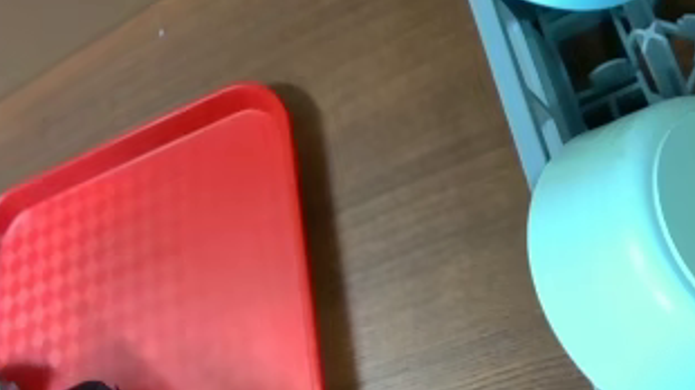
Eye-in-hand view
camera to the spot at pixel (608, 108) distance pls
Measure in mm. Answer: Looks like 342 mm.
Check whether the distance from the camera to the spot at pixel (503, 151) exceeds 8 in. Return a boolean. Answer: True
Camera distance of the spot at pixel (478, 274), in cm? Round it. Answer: It's about 38 cm away.
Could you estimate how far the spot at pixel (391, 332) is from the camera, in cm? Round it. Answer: It's about 40 cm away.
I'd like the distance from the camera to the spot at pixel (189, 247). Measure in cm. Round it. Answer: Approximately 50 cm.
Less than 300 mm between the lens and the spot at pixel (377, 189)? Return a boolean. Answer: False
